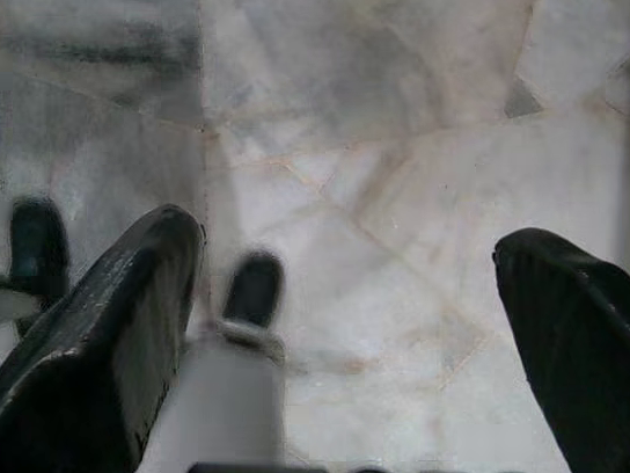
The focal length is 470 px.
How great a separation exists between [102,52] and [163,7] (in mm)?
98

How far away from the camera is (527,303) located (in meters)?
0.090

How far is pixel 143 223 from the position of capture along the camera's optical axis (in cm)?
8.6

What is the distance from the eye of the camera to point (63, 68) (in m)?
0.587

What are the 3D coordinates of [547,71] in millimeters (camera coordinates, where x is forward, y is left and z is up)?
(619, -311, 221)

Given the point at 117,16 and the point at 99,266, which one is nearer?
the point at 99,266

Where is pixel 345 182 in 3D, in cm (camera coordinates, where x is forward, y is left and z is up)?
(62.4, -4.1, 7.2)

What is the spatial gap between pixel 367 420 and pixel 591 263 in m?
0.626

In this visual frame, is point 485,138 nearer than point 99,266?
No

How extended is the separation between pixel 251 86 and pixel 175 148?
0.129m

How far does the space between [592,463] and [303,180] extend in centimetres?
56.3

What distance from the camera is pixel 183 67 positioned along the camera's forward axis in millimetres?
596

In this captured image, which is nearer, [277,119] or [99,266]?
[99,266]

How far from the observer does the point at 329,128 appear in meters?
0.615

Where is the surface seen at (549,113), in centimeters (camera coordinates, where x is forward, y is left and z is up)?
(62.4, -31.5, 16.6)

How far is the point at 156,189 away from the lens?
61.0 centimetres

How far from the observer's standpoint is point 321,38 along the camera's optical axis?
0.603 metres

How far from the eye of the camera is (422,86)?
24.19 inches

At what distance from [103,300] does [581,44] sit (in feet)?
2.382

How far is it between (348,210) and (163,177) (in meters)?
0.246

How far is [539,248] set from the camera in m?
0.087
